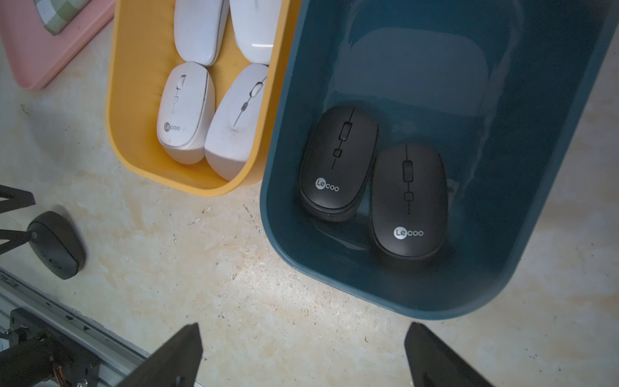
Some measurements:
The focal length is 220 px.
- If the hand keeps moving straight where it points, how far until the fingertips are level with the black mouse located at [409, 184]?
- Something like 9.2 cm.
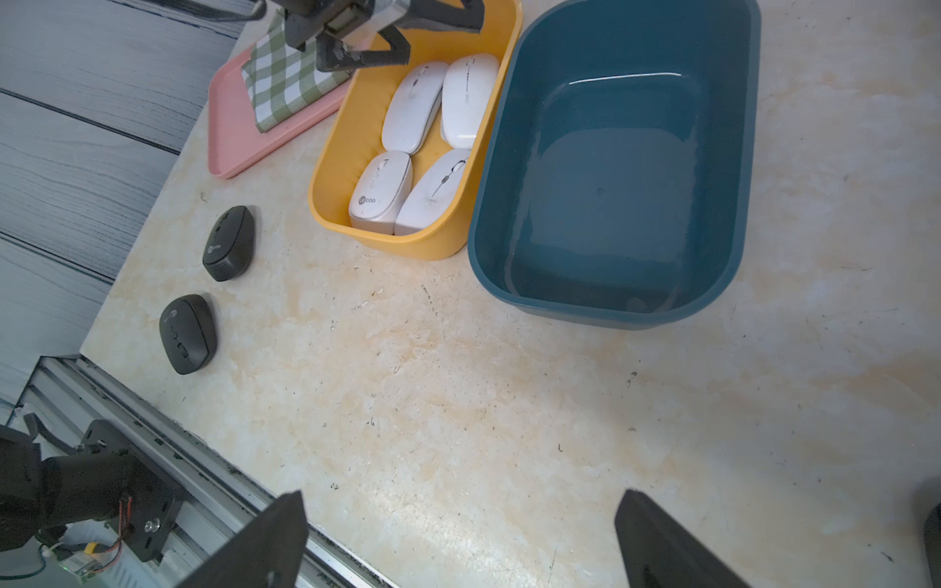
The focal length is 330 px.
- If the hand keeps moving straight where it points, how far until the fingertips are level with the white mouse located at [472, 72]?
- Something like 30.7 cm.
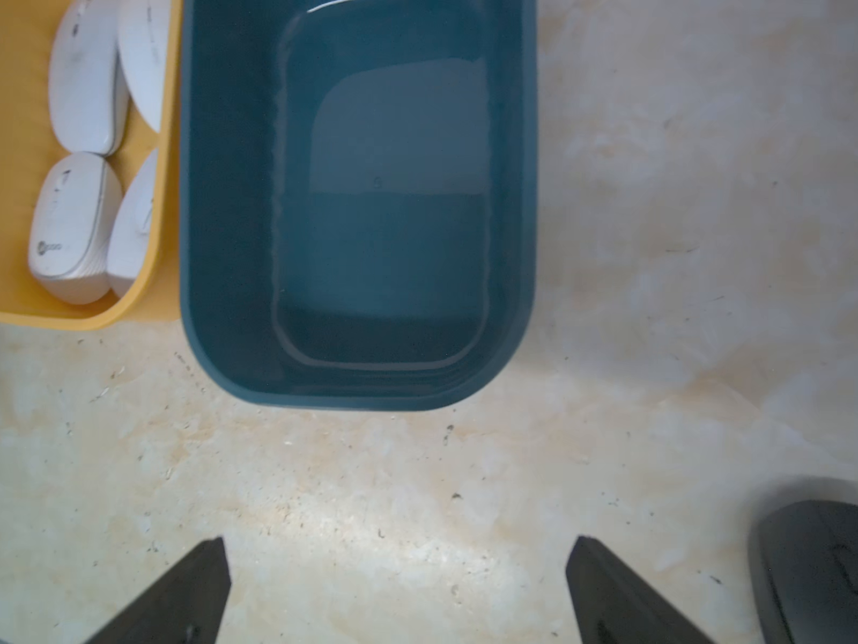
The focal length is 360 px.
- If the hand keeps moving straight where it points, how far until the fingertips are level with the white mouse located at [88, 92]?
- Something like 21.1 cm.
